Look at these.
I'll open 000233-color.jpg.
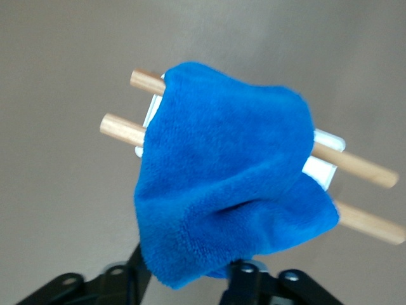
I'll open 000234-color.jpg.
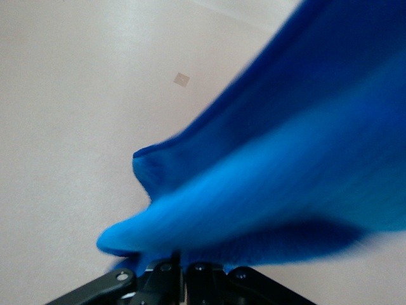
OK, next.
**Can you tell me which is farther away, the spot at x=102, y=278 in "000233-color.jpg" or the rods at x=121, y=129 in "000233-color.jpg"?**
The rods at x=121, y=129 in "000233-color.jpg"

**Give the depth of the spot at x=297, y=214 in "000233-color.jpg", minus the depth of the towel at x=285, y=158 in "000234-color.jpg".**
2.9 centimetres

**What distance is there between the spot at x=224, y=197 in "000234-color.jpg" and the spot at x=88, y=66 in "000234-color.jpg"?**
40.1 centimetres

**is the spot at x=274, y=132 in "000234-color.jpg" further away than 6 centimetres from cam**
Yes

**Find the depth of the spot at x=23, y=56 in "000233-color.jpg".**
29.0 centimetres

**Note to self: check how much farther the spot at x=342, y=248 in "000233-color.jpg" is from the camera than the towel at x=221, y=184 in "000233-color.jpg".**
18.2 centimetres

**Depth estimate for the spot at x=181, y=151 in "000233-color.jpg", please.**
14.0 centimetres

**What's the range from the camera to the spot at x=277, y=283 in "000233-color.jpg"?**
10.9 centimetres

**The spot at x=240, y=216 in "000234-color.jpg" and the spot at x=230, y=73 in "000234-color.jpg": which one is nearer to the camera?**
The spot at x=240, y=216 in "000234-color.jpg"

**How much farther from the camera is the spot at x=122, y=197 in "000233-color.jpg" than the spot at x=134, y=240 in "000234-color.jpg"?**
16.8 centimetres

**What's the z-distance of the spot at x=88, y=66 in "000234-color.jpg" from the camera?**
41.1 centimetres

